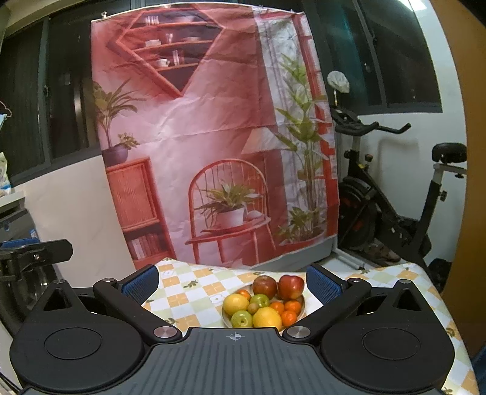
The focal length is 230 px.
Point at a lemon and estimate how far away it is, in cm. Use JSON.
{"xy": [235, 302], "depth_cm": 47.2}
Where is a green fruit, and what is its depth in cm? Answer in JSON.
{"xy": [242, 318], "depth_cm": 43.2}
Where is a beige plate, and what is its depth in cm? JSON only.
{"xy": [227, 318], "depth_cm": 46.5}
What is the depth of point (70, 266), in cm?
114.6
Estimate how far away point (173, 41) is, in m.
0.815
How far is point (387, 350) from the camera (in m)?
0.041
